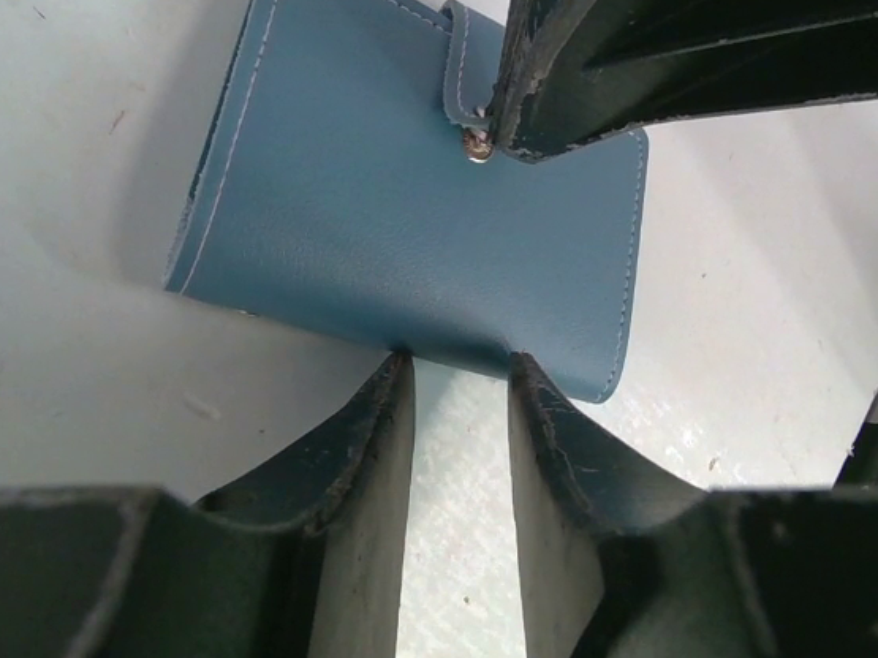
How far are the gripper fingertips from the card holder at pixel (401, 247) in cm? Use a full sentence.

Distance from the claw tips to the card holder is estimated at 3.0 cm.

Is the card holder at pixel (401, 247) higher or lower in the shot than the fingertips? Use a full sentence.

In the shot, the card holder at pixel (401, 247) appears higher than the fingertips.

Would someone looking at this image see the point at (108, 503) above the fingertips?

No.

